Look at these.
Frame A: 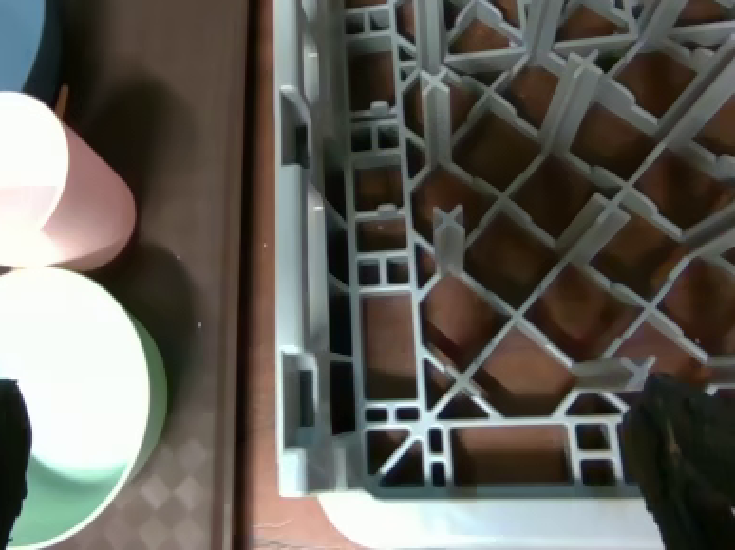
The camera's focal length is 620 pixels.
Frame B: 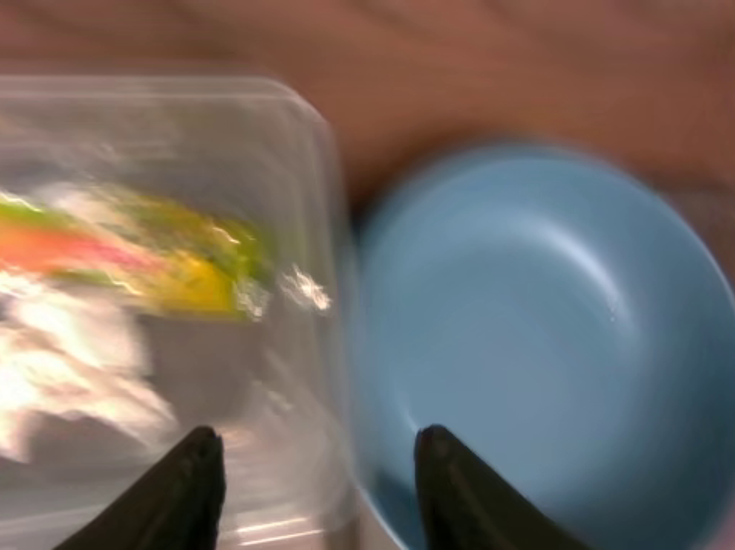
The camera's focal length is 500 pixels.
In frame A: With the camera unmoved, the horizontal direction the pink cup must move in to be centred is right.
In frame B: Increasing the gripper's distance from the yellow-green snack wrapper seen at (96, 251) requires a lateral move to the right.
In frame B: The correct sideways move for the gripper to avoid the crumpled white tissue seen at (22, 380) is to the right.
